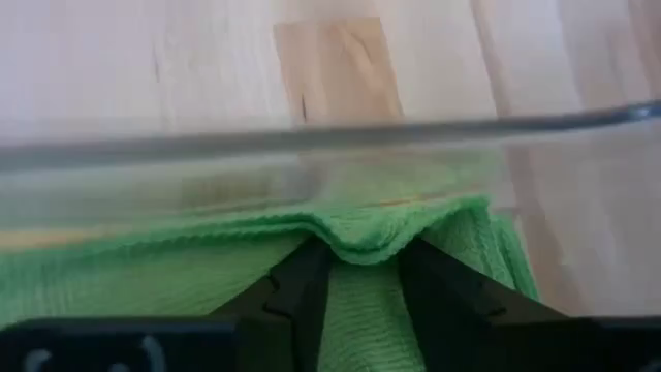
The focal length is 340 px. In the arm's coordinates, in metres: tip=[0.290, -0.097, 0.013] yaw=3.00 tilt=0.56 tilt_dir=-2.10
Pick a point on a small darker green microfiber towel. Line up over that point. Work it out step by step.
Small darker green microfiber towel: at (363, 231)
Where the gripper would land: (364, 247)
Error right in the picture: about -0.003 m
Error up in the picture: about 0.005 m
Picture right, in the arm's axes = (cos(yaw), sin(yaw)) = (cos(3.00), sin(3.00)) = (-0.990, 0.141)
Picture up, in the arm's axes = (-sin(yaw), cos(yaw)) = (-0.141, -0.990)
Move = error right * picture right + error up * picture up = -0.003 * (-0.990, 0.141) + 0.005 * (-0.141, -0.990) = (0.002, -0.005) m
Goal = tip + move = (0.290, -0.097) + (0.002, -0.005) = (0.292, -0.102) m
Distance to move = sqrt(0.002^2 + (-0.005)^2) = 0.005 m
Lined up to begin with (within 0.02 m)? 0.005 < 0.02, so yes
